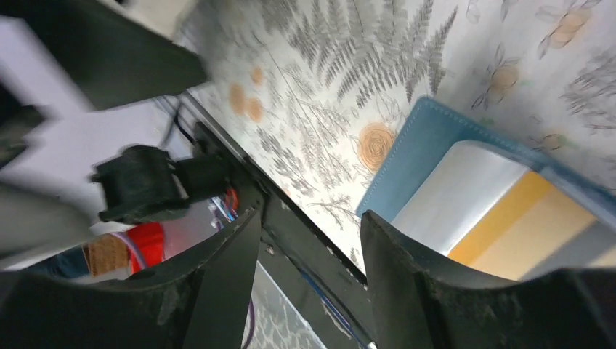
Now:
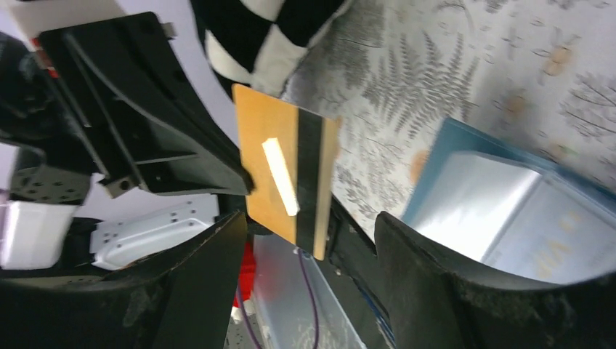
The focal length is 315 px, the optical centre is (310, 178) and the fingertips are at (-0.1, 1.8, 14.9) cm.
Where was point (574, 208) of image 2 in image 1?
[575, 211]
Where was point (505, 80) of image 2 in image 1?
[491, 46]
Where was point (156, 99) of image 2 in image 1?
out of view
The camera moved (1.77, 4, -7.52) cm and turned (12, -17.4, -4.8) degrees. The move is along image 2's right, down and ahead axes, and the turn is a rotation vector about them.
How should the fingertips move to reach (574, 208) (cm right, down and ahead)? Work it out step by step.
In image 1: (575, 211)
Lens distortion: small
Without the rotation = (575, 211) rotated by (-12, 17.4, 4.8) degrees = (827, 352)
Shift in x = 827 - 574 = 253 px
Pixels from centre = 827 - 310 = 517 px
Depth = (focal length × move right - pixels from centre × move ahead) / shift = (315 × 1.77 - 517 × (-7.52)) / 253 = (557.55 - (-3887.84)) / 253 = 4445.39 / 253 = 17.6 cm
Right of the camera ≈ 15.0 cm
Down from the camera ≈ 1.7 cm
From the fingertips = (right, down, depth) - fingertips = (15.0, 1.7, 17.6) - (-0.1, 1.8, 14.9) = (15.1, -0.1, 2.7) cm
Between the fingers? no
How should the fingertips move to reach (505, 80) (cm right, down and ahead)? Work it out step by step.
In image 1: (491, 46)
Lens distortion: small
Without the rotation = (491, 46) rotated by (-12, 17.4, 4.8) degrees = (641, 117)
Shift in x = 641 - 505 = 136 px
Pixels from centre = 641 - 310 = 331 px
Depth = (focal length × move right - pixels from centre × move ahead) / shift = (315 × 1.77 - 331 × (-7.52)) / 136 = (557.55 - (-2489.12)) / 136 = 3046.67 / 136 = 22.4 cm
Right of the camera = (x - centre x) × depth / focal length = (505 - 310) × 22.4 / 315 = 13.9 cm
Down from the camera = (y - centre y) × depth / focal length = (80 - 178) × 22.4 / 315 = -7.0 cm
From the fingertips = (right, down, depth) - fingertips = (13.9, -7.0, 22.4) - (-0.1, 1.8, 14.9) = (14.0, -8.8, 7.5) cm
Between the fingers? no
